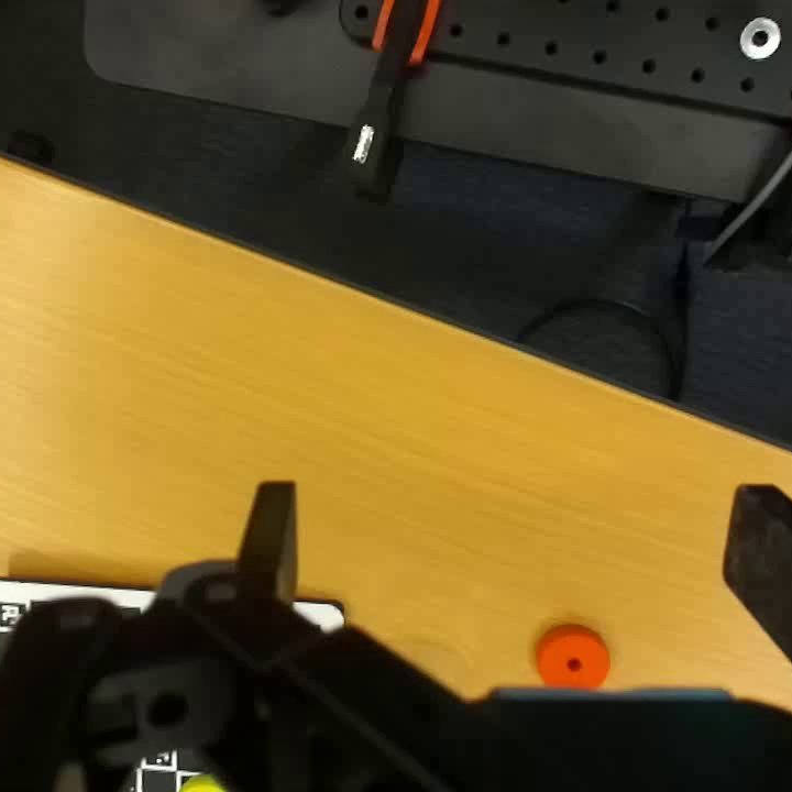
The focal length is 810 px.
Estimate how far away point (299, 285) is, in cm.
40.0
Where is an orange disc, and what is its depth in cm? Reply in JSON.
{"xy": [573, 656], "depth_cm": 41.7}
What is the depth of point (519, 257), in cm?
129.2
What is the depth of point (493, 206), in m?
1.279
